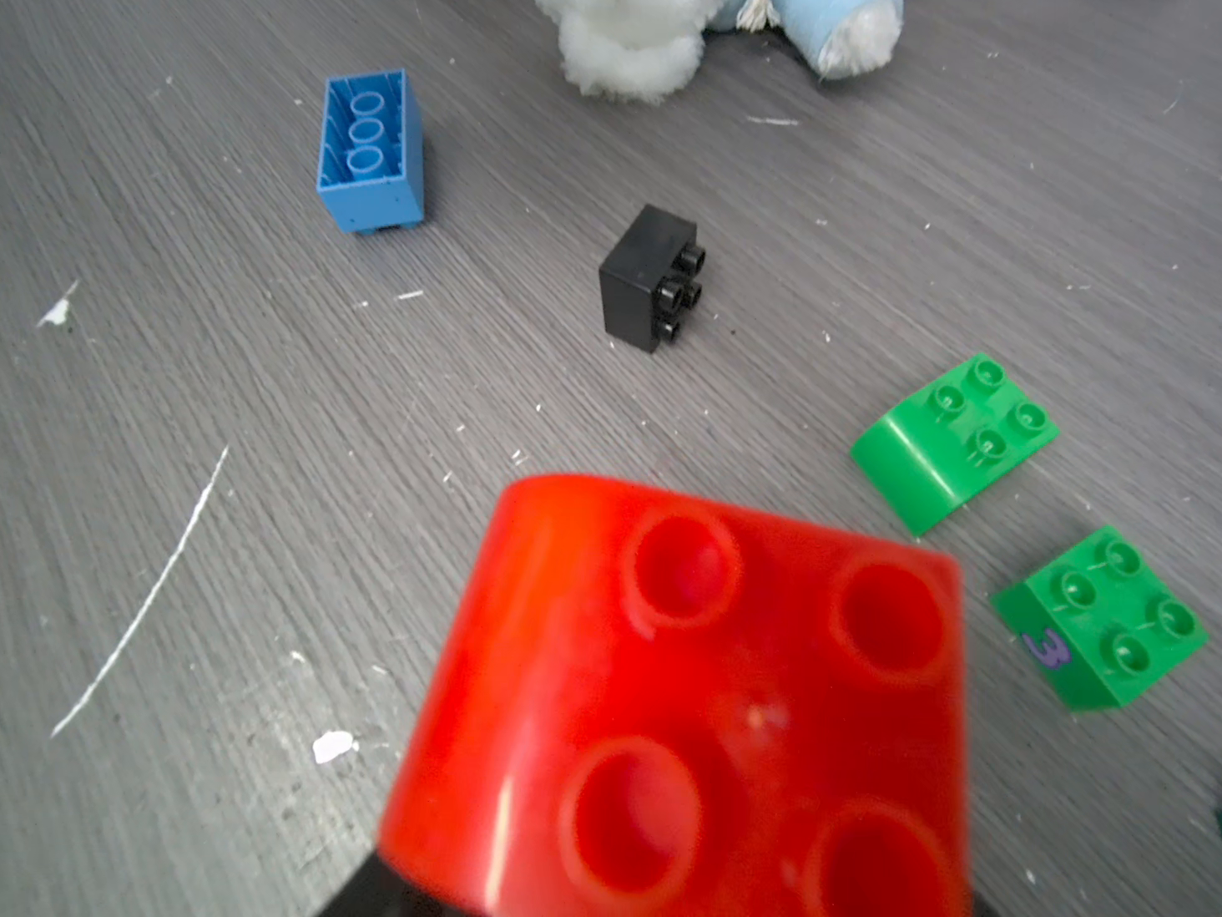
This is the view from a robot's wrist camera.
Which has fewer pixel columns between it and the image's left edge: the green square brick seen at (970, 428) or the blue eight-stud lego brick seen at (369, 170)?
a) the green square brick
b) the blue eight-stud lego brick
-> b) the blue eight-stud lego brick
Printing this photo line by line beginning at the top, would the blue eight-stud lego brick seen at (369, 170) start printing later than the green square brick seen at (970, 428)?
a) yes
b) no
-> b) no
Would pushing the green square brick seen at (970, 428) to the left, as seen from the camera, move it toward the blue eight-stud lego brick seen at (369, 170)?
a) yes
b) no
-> a) yes
